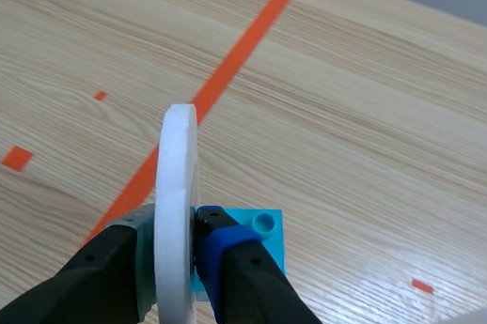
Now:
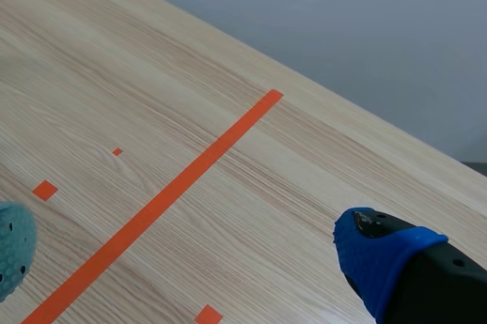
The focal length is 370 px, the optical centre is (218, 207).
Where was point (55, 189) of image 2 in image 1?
[30, 154]
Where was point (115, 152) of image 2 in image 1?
[97, 97]
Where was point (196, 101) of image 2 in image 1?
[187, 19]
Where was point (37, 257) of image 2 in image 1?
[22, 245]
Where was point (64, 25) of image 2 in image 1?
out of view
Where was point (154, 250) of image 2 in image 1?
hidden
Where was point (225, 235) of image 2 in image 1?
[256, 176]
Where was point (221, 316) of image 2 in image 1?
hidden
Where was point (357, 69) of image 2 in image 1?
out of view
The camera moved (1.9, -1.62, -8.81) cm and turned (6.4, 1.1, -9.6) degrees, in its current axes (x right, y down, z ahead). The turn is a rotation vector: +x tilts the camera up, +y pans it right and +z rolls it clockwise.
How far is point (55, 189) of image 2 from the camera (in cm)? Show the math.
In image 1: (30, 154)
Lens distortion: small
Corrected for the turn = (30, 154) rotated by (-6.4, -1.1, 9.6) degrees = (32, 164)
Disparity in y = 164 - 189 = -25 px
Pixels from centre = 164 - 207 = -43 px
Depth = (focal length × move down - pixels from centre × move ahead) / disparity = (370 × (-1.62) - (-43) × (-8.81)) / (-25) = (-599.4 - 378.83) / (-25) = -978.23 / (-25) = 39.1 cm
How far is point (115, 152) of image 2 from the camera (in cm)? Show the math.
In image 1: (97, 97)
Lens distortion: small
Corrected for the turn = (97, 97) rotated by (-6.4, -1.1, 9.6) degrees = (109, 121)
Disparity in y = 121 - 152 = -31 px
Pixels from centre = 121 - 207 = -86 px
Depth = (focal length × move down - pixels from centre × move ahead) / disparity = (370 × (-1.62) - (-86) × (-8.81)) / (-31) = (-599.4 - 757.66) / (-31) = -1357.06 / (-31) = 43.8 cm
